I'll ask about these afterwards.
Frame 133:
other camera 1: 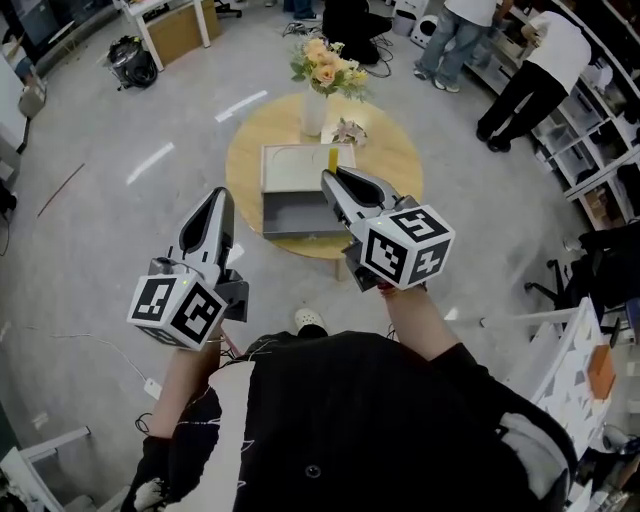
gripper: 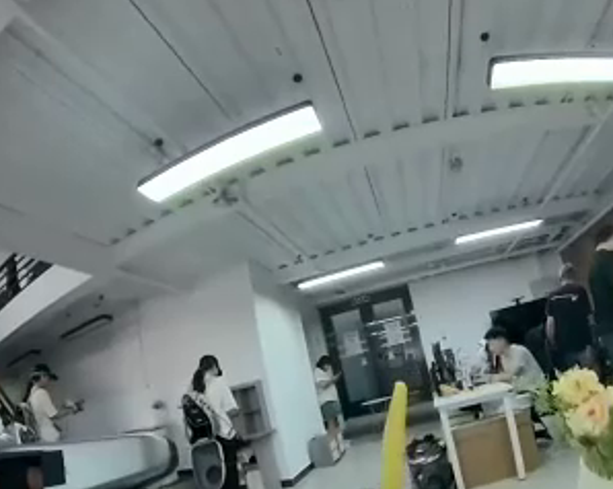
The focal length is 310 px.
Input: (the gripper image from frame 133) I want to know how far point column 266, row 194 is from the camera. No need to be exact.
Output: It's 2.8 m away.
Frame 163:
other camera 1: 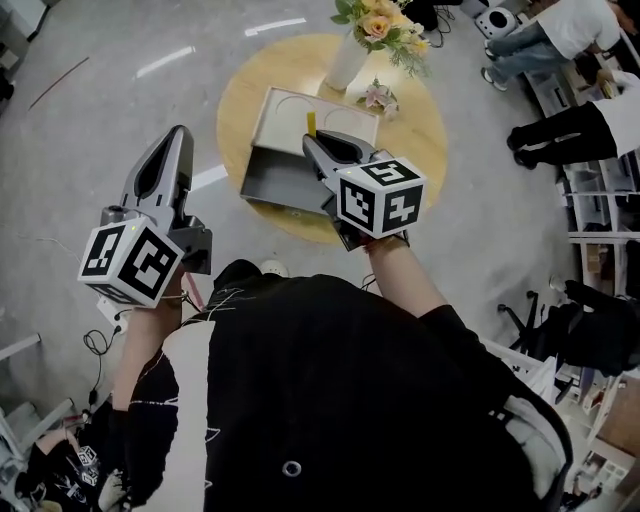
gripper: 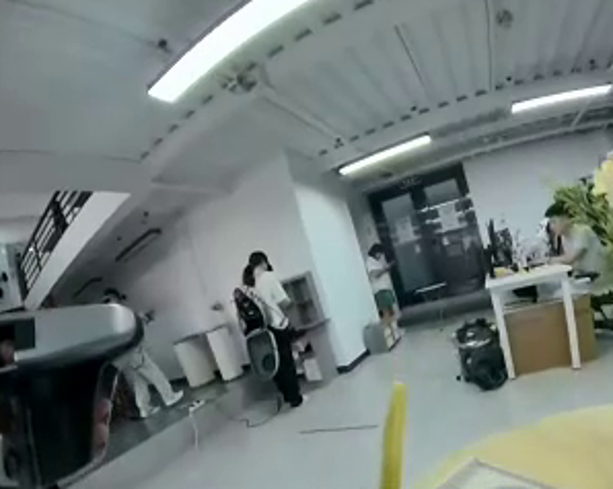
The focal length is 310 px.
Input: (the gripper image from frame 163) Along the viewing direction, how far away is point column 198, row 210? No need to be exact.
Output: 4.9 m from the camera.
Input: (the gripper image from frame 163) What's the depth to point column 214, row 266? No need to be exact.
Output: Close to 4.6 m.
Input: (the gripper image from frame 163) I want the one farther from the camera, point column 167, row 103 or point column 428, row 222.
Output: That's point column 428, row 222.
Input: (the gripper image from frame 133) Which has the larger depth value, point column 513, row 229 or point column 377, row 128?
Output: Point column 513, row 229, by depth.
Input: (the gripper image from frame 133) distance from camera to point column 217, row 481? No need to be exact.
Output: It's about 2.2 m away.
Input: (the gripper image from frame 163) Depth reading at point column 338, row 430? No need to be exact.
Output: That's 2.0 m.
